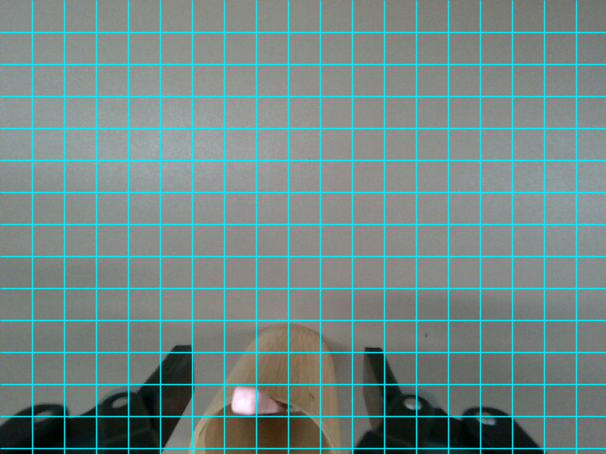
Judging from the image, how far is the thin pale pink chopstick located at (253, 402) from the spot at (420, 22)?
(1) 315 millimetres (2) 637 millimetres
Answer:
1
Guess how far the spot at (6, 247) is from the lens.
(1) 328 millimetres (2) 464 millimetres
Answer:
1
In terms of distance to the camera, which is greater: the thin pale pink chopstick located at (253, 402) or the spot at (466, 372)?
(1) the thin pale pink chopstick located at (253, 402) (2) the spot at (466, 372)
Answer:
2
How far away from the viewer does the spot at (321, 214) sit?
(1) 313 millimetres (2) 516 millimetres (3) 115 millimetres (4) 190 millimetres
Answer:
1
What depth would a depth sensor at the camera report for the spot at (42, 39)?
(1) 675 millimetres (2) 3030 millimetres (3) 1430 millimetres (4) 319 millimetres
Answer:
4
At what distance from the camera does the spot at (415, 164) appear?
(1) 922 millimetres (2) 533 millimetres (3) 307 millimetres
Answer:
3
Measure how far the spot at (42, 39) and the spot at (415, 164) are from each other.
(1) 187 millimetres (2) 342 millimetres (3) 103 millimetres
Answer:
2
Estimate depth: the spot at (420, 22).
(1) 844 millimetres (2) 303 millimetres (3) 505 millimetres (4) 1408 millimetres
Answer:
2
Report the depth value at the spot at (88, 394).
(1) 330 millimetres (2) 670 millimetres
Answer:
1
